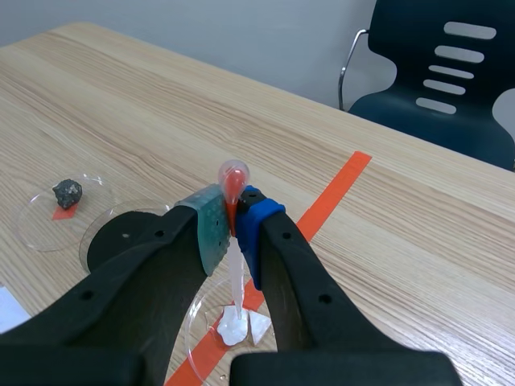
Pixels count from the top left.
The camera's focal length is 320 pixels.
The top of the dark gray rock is 2.3 cm above the tabletop.
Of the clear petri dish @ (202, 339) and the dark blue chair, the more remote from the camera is the dark blue chair.
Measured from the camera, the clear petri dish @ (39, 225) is 30.3 cm away.
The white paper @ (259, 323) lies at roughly 22.6 cm from the camera.
